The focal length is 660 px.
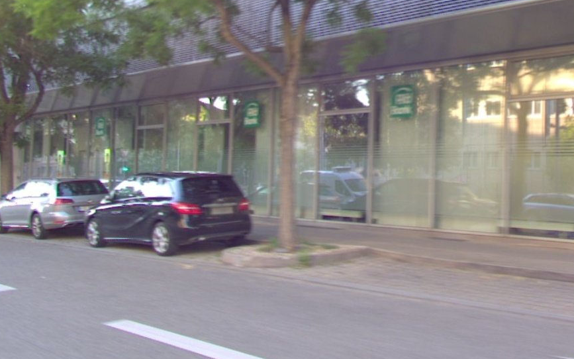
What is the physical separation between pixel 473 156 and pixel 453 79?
170 cm

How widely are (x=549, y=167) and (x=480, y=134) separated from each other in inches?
73.3

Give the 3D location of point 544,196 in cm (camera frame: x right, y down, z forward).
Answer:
(483, 32, 1186)

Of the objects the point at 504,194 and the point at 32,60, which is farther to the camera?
the point at 32,60

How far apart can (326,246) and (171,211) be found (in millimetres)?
2868

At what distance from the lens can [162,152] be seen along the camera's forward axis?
22214 mm

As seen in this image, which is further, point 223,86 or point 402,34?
point 223,86

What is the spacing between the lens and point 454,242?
42.9 feet

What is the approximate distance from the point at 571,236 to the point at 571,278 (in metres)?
3.68

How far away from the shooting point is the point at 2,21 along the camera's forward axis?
1617 cm

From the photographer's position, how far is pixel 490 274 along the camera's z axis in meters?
9.41

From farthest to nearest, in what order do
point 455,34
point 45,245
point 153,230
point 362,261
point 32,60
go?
point 32,60
point 45,245
point 153,230
point 455,34
point 362,261

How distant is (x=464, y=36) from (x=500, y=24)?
2.97 feet

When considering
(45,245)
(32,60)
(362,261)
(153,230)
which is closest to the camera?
(362,261)

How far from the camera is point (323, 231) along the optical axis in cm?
1576

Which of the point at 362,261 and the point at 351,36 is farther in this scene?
the point at 351,36

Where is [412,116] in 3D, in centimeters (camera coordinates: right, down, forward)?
(278, -136, 1442)

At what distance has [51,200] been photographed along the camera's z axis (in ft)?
55.0

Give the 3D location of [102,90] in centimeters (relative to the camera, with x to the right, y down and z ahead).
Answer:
(-586, -283, 2249)

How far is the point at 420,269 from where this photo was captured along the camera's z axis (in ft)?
33.6

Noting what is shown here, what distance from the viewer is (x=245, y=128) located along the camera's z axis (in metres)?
22.0

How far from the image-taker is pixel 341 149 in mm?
19663

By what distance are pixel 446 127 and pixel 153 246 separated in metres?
6.42
